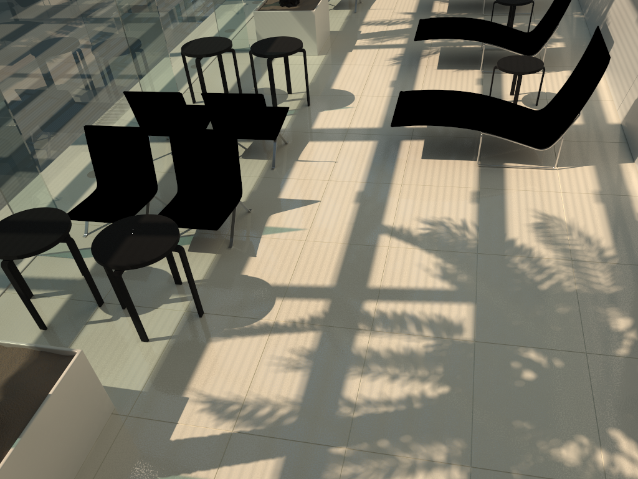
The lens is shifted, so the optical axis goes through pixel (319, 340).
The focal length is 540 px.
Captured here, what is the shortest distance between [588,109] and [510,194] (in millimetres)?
2315

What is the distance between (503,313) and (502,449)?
132cm

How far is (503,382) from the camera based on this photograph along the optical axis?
399 cm

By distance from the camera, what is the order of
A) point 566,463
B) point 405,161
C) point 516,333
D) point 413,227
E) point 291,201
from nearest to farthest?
1. point 566,463
2. point 516,333
3. point 413,227
4. point 291,201
5. point 405,161

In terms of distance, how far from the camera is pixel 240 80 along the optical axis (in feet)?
27.3

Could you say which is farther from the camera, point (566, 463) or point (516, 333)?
point (516, 333)

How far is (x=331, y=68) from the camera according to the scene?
330 inches

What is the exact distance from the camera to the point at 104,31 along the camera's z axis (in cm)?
617

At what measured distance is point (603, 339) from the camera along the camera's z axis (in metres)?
4.20

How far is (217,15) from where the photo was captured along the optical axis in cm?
887

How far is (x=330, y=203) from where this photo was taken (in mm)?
5783

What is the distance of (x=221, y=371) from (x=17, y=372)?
4.59ft

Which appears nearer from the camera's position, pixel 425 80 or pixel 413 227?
pixel 413 227

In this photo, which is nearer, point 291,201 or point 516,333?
point 516,333

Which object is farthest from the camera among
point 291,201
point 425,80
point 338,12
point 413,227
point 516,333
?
point 338,12

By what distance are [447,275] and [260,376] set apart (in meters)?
1.93

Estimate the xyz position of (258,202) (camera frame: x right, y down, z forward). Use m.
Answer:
(-0.65, -1.50, 5.90)

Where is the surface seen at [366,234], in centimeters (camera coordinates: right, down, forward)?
(47, -105, 536)

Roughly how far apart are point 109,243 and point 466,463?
3.10m

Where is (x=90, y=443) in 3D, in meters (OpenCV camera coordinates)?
(-1.60, 0.72, 3.81)

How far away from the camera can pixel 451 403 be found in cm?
389

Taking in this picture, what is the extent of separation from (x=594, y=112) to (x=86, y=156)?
20.1ft

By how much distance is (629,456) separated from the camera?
3.50 m
